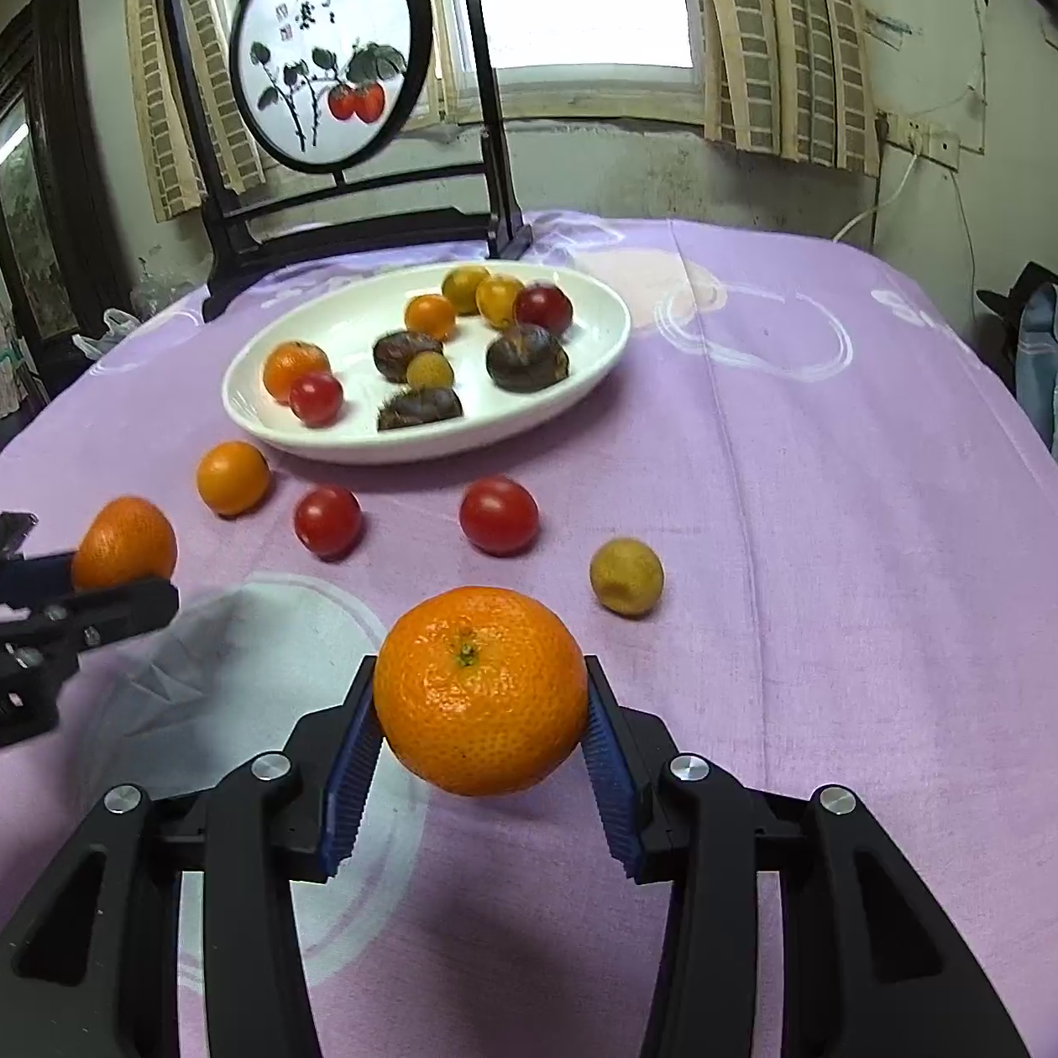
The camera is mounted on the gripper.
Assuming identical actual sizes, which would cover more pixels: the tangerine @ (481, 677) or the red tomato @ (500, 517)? the tangerine
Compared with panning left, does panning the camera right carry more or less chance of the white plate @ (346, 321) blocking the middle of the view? less
